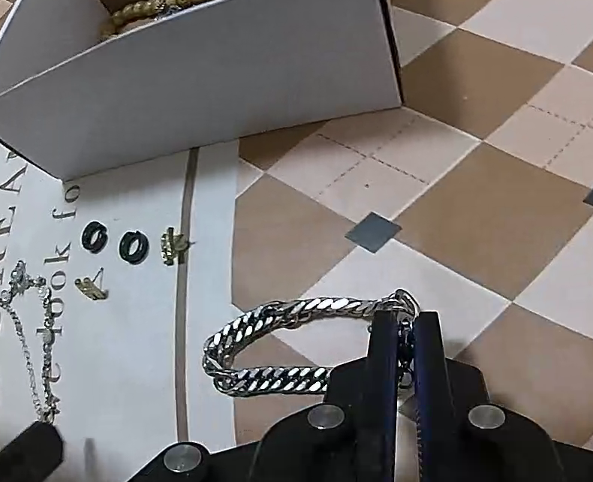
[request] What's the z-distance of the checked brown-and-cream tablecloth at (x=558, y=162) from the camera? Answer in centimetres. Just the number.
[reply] 14.1
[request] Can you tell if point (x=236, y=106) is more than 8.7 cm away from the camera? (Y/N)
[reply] Y
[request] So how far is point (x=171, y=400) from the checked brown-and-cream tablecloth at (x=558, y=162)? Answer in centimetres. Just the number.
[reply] 16.6
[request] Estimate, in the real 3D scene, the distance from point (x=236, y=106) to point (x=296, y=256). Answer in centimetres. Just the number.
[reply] 6.1
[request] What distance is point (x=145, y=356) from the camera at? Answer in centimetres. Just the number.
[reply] 17.3
